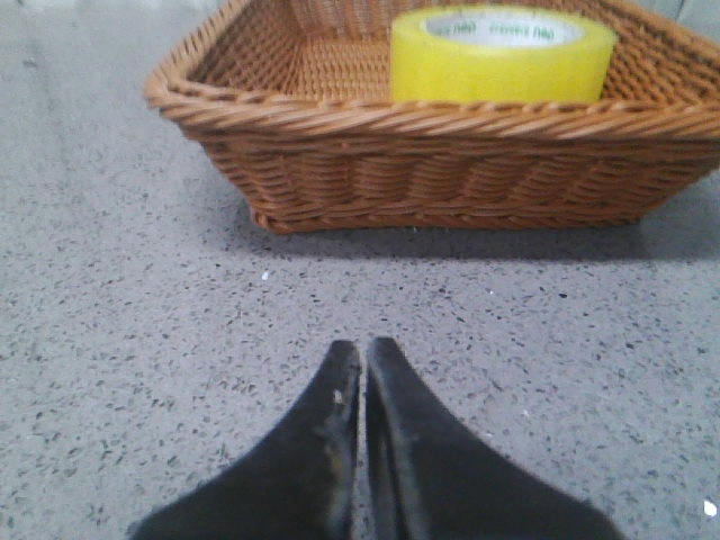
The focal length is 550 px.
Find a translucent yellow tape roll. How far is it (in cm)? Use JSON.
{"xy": [502, 54], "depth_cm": 24.3}
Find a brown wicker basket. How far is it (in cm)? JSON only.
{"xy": [338, 169], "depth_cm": 20.3}
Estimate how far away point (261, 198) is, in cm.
22.6
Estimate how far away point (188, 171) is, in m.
0.29
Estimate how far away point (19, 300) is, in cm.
20.5
